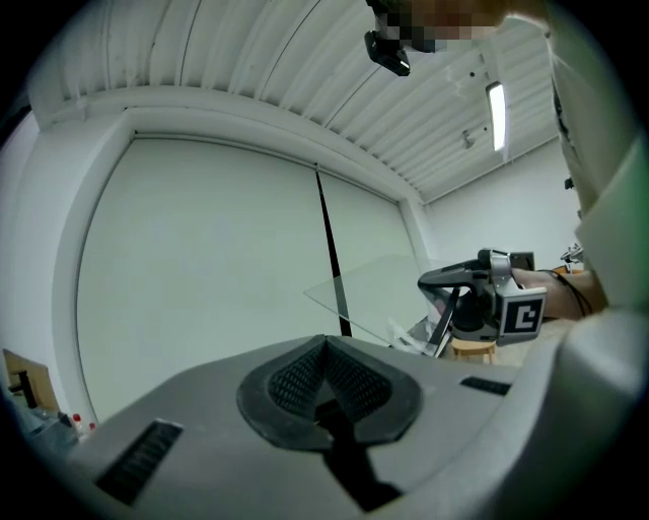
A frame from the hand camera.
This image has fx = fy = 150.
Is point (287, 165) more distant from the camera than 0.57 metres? Yes
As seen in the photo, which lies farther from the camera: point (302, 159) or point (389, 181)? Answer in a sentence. I'd go with point (389, 181).
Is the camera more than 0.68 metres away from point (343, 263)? Yes
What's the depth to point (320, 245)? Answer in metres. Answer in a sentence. The depth is 1.28 metres.
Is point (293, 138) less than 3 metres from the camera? Yes
